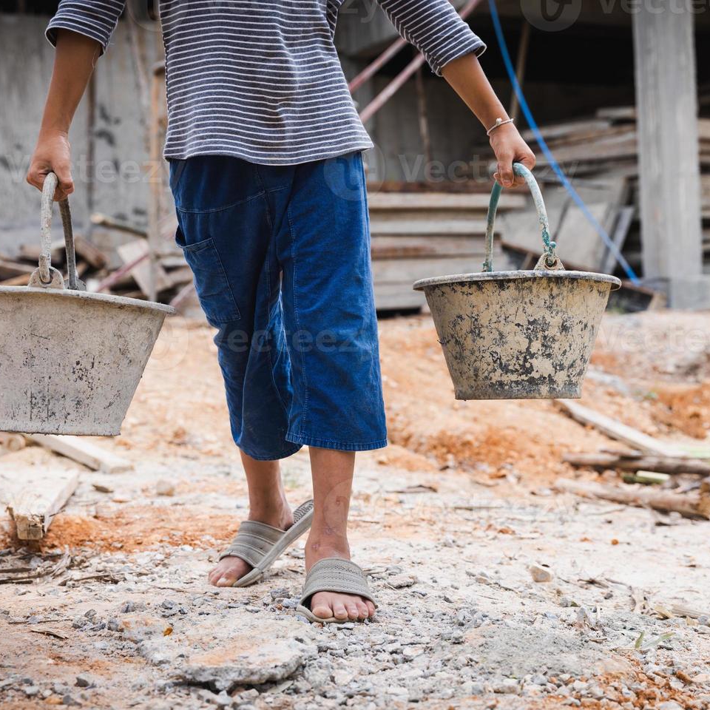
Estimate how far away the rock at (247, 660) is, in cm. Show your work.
Edge pixels: (180, 677), (310, 637)
True size ≈ 27.4 cm
Size in the image = √((310 - 180)² + (677 - 637)²) = 136 px
Focal length ≈ 880 px
Depth = focal length · true size / size in the image = 880 · 27.4 / 136 = 177.3 cm
